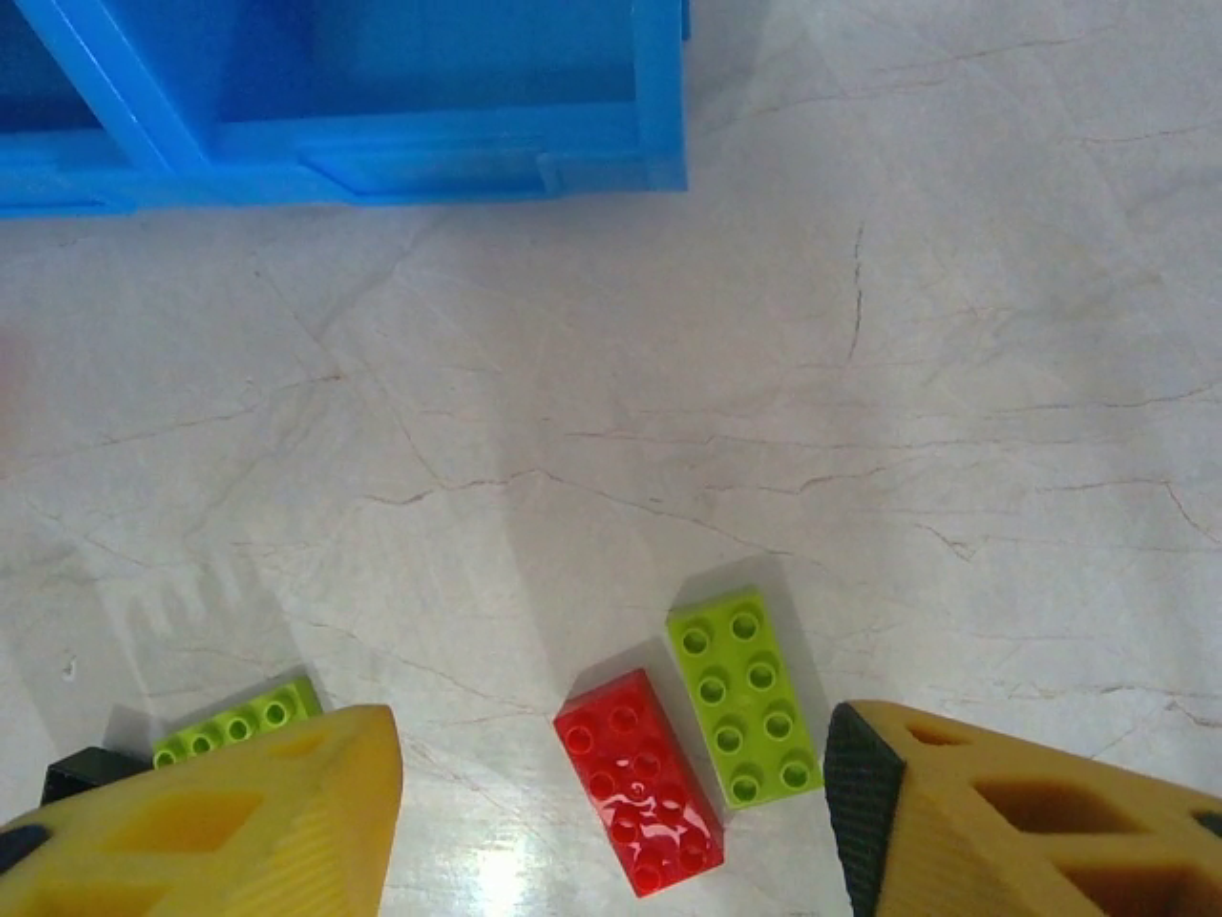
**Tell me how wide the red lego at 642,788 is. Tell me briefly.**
3.3 centimeters or so.

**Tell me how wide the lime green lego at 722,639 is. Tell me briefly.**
3.0 centimeters or so.

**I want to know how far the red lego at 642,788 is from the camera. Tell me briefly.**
24.0 centimeters.

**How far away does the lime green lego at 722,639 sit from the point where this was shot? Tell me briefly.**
Approximately 23.7 centimeters.

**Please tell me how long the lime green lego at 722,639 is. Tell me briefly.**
Around 6.5 centimeters, longest side.

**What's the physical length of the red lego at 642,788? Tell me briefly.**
It measures roughly 6.6 centimeters.

